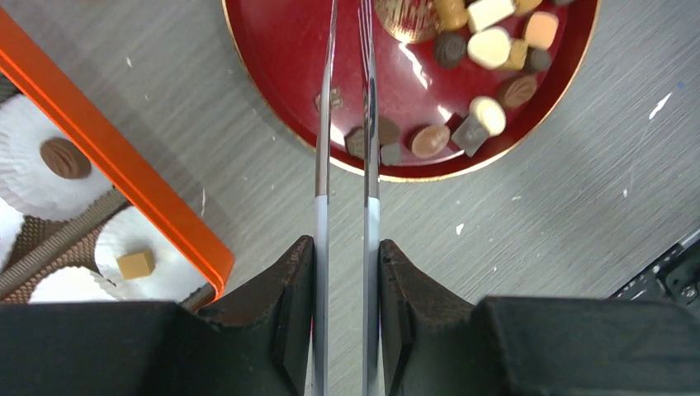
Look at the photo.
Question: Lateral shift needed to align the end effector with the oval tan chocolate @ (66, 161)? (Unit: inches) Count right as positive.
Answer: -8.5

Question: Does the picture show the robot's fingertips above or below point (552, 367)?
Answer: Above.

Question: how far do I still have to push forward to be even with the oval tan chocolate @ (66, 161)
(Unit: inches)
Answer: 4.6

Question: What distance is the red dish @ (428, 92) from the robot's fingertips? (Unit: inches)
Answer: 8.3

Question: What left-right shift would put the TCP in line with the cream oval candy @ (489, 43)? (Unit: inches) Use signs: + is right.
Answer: +4.7

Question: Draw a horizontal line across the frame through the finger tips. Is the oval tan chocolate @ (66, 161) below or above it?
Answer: Above.

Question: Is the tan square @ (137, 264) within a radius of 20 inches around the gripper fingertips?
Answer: Yes.

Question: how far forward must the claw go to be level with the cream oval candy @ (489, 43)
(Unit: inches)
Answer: 8.1

